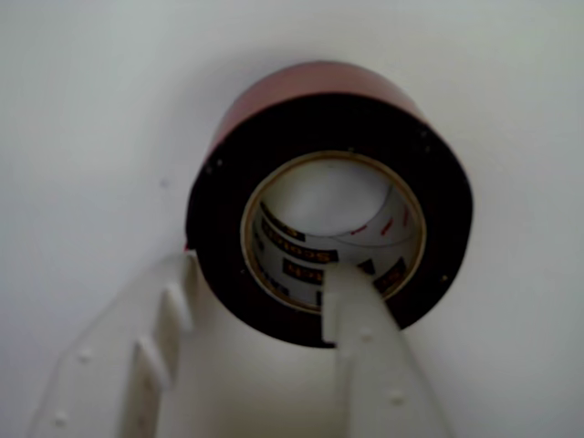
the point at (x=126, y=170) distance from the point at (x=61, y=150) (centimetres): 3
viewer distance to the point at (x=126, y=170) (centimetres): 12
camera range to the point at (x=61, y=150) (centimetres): 12
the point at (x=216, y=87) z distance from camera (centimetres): 11
